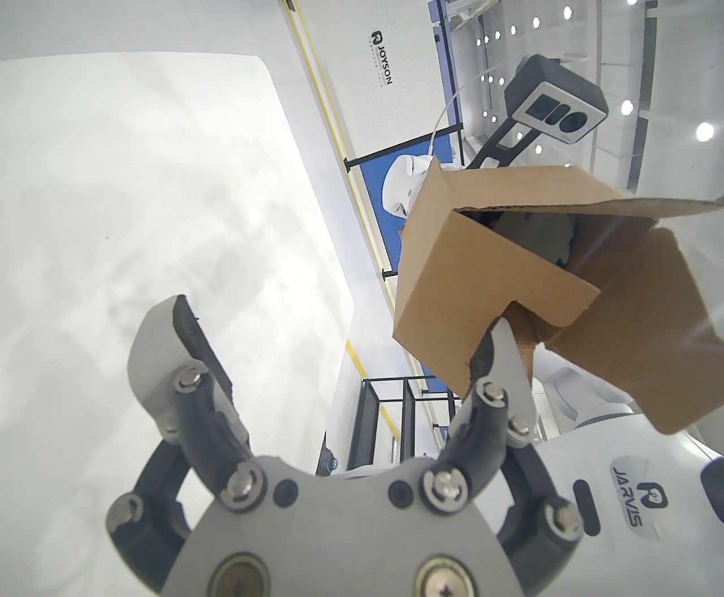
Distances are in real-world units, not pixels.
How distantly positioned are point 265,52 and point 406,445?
2.841 meters

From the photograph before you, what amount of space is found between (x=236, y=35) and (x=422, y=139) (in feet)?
5.735

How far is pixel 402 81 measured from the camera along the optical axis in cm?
224.9

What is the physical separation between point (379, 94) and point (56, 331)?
9.580ft

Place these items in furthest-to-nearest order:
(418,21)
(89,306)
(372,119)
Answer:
(372,119)
(418,21)
(89,306)

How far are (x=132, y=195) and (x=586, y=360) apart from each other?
35.0cm

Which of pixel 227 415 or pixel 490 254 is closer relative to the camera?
pixel 227 415

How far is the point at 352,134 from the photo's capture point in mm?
2624

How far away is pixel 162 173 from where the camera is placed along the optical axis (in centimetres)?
26.1

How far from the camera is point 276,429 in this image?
384mm

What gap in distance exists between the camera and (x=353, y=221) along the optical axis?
290.3cm

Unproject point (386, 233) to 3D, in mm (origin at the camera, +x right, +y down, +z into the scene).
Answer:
(488, -857, 3318)

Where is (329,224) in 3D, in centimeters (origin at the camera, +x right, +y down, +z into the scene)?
(-14.2, -66.6, 230.2)

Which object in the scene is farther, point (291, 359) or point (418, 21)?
point (418, 21)

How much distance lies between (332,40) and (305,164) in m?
1.220

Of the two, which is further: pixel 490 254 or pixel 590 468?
pixel 590 468

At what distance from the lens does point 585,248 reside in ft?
0.431

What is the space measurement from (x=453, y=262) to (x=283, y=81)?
2390mm

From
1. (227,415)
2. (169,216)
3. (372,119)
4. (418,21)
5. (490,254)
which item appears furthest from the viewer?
(372,119)

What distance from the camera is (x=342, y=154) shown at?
9.057 ft

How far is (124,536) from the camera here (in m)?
0.056

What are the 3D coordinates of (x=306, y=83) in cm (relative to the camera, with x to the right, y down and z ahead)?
(-34.0, -186.8, 223.1)

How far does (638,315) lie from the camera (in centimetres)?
11.2
